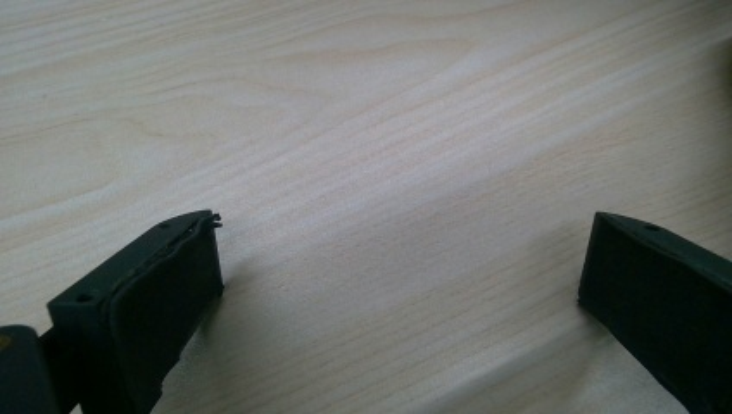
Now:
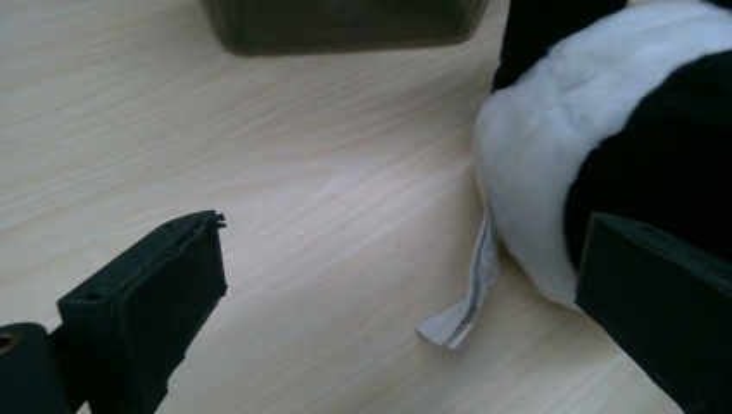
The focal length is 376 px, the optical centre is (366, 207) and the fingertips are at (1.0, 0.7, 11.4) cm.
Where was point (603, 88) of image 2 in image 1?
out of view
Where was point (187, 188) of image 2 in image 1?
[248, 48]
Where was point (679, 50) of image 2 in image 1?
out of view
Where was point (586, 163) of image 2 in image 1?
out of view
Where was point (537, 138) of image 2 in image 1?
out of view
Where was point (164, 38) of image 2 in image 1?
out of view
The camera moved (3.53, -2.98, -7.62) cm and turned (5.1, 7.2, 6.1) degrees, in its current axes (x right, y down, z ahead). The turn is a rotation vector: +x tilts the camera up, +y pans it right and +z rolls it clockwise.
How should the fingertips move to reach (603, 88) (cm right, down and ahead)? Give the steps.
Same point in image 1: out of view, so can't triangulate
Depth by eye ~ 12.9 cm
Right of the camera = (x - centre x) * depth / focal length = (603 - 366) * 12.9 / 376 = 8.1 cm
Down from the camera = (y - centre y) * depth / focal length = (88 - 207) * 12.9 / 376 = -4.1 cm
From the fingertips = (right, down, depth) - fingertips = (8.1, -4.1, 12.9) - (1.0, 0.7, 11.4) = (7.1, -4.8, 1.5) cm
Between the fingers? no
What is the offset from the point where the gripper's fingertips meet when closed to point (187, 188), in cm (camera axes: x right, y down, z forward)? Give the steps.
Same point in image 1: (248, 48)
Lens distortion: small
Without the rotation = (248, 48) rotated by (-5.1, -7.2, -6.1) degrees = (183, 95)
Shift in y = 95 - 188 = -93 px
Pixels from centre = 95 - 207 = -112 px
Depth = (focal length * move down - pixels from centre * move ahead) / shift = (376 * (-2.98) - (-112) * (-7.62)) / (-93) = (-1120.48 - 853.44) / (-93) = -1973.92 / (-93) = 21.2 cm
Right of the camera = (x - centre x) * depth / focal length = (187 - 366) * 21.2 / 376 = -10.1 cm
Down from the camera = (y - centre y) * depth / focal length = (188 - 207) * 21.2 / 376 = -1.1 cm
From the fingertips = (right, down, depth) - fingertips = (-10.1, -1.1, 21.2) - (1.0, 0.7, 11.4) = (-11.1, -1.8, 9.8) cm
Between the fingers? no
